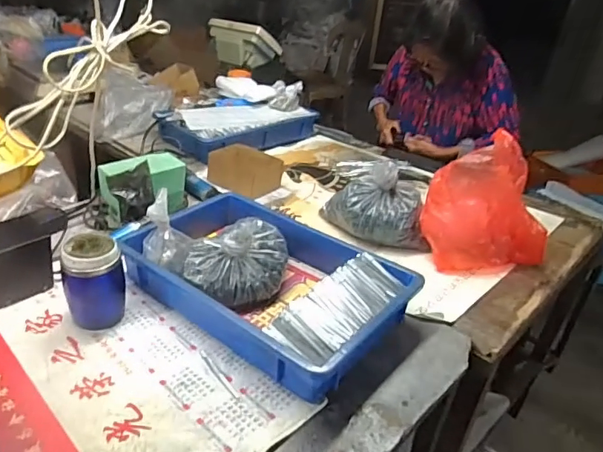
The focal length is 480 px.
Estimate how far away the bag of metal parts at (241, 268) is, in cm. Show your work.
Endpoints: (183, 262), (288, 262)
True size ≈ 17.3 cm
Size in the image = 288 - 183 = 105 px
Distance from the camera = focal length × true size / size in the image = 480 × 17.3 / 105 = 79.1 cm
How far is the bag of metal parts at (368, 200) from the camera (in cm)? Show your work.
Endpoints: (321, 208), (421, 208)
True size ≈ 20.0 cm
Size in the image = 421 - 321 = 100 px
Distance from the camera = focal length × true size / size in the image = 480 × 20.0 / 100 = 96.0 cm
